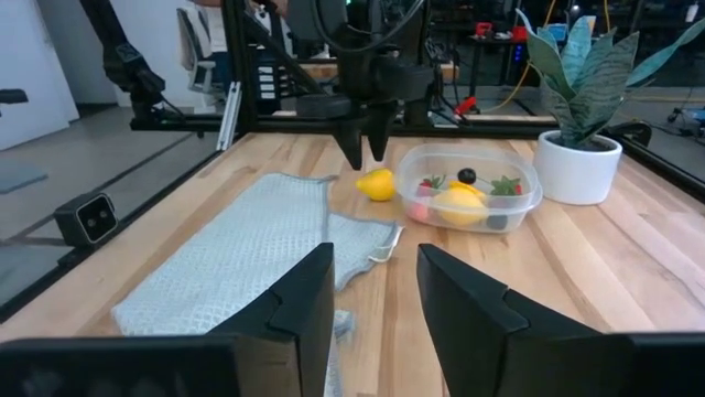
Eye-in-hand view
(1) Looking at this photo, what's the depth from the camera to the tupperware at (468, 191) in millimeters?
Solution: From the viewpoint of this photo, the tupperware at (468, 191) is 397 millimetres away.
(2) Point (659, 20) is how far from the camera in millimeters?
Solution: From the viewpoint of this photo, point (659, 20) is 3661 millimetres away.
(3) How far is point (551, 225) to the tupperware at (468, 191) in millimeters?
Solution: As the crow flies, point (551, 225) to the tupperware at (468, 191) is 114 millimetres.
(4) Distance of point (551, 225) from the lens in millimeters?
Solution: Point (551, 225) sits 418 millimetres from the camera.
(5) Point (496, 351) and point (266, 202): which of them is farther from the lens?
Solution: Out of point (496, 351) and point (266, 202), the one further from the camera is point (266, 202).
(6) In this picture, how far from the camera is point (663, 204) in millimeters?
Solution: The depth of point (663, 204) is 459 millimetres.
